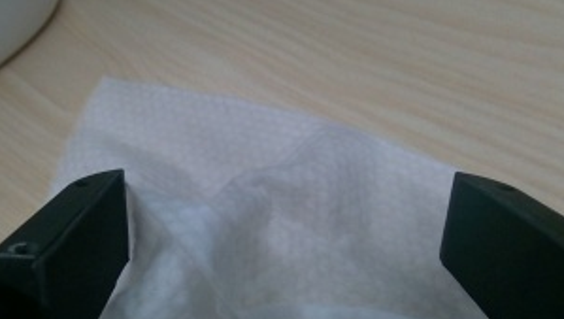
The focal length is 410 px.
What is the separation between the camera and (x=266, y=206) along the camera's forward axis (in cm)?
11.8

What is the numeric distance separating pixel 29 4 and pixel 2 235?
0.292ft

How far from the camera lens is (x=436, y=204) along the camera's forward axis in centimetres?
12.5

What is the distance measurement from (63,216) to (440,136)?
114mm

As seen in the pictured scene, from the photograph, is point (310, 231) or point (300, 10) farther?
point (300, 10)

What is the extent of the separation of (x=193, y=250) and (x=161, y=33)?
107 mm

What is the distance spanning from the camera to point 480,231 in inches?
3.30

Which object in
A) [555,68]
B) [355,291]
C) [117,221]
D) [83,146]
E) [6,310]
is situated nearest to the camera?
[6,310]

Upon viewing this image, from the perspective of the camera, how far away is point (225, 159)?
13.1 cm

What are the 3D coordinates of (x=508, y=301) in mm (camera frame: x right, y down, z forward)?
(41, 26, 77)

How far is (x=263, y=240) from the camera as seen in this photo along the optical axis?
0.113m

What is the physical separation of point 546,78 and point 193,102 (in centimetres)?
12.4

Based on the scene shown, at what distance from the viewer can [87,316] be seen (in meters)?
0.071

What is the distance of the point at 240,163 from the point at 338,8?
83mm

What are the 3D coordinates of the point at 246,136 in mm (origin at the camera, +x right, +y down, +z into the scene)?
(-12, -7, 136)

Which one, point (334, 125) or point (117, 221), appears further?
point (334, 125)

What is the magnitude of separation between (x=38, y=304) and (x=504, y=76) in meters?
0.157

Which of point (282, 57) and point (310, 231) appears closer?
point (310, 231)

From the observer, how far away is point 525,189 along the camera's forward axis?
0.422ft

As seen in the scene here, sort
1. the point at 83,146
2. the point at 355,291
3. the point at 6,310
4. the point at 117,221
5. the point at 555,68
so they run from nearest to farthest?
the point at 6,310, the point at 117,221, the point at 355,291, the point at 83,146, the point at 555,68

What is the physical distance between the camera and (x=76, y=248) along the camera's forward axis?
6.7cm

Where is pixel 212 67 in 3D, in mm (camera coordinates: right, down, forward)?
(-26, -35, 153)

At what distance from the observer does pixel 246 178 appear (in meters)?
0.121
